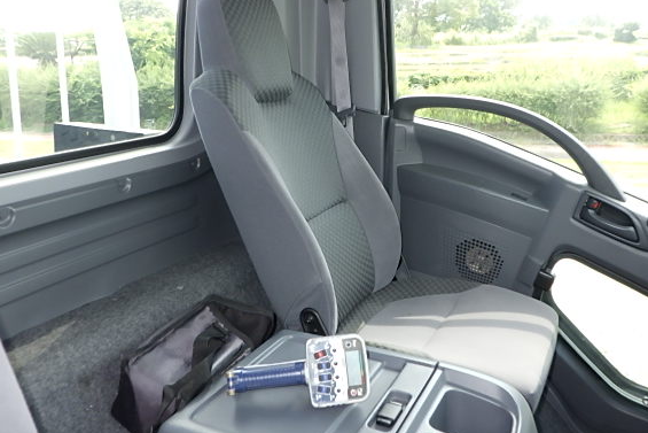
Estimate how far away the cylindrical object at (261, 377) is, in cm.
98.0
